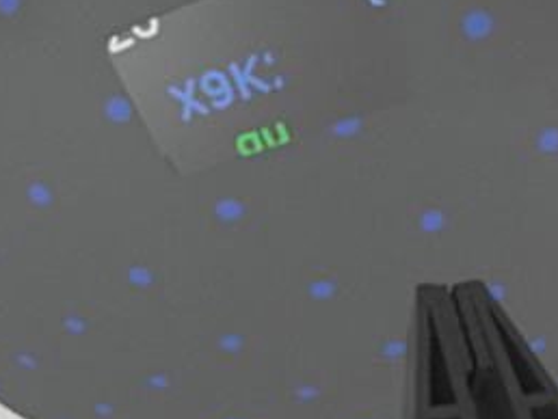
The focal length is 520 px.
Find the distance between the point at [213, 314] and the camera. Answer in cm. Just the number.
22.3
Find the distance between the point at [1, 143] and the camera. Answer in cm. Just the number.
17.6
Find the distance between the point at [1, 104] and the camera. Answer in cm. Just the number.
16.7
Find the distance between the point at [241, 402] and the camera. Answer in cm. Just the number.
26.4
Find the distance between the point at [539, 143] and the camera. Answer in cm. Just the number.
16.9
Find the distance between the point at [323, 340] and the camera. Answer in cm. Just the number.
23.1
